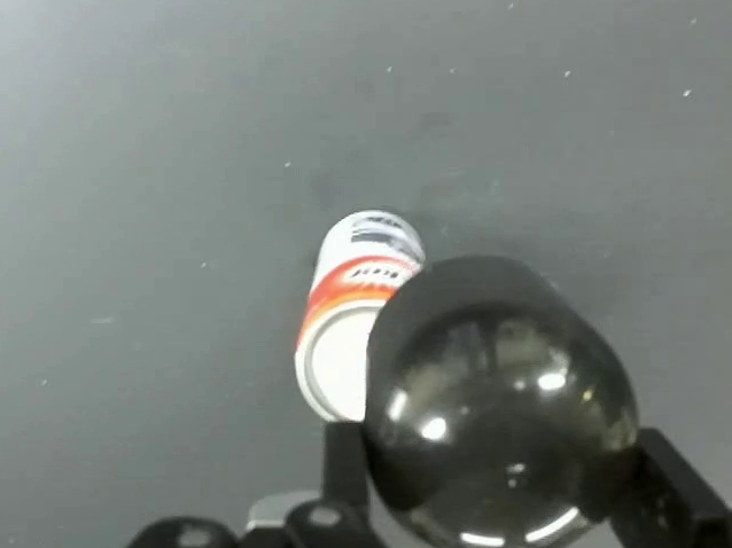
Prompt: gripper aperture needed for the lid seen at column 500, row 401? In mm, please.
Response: 57 millimeters

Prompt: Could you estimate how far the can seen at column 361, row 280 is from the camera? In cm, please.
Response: 30.5 centimeters

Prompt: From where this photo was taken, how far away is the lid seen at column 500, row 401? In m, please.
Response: 0.145 meters

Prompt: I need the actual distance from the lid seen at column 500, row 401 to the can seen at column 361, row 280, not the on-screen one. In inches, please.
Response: 6.6 inches

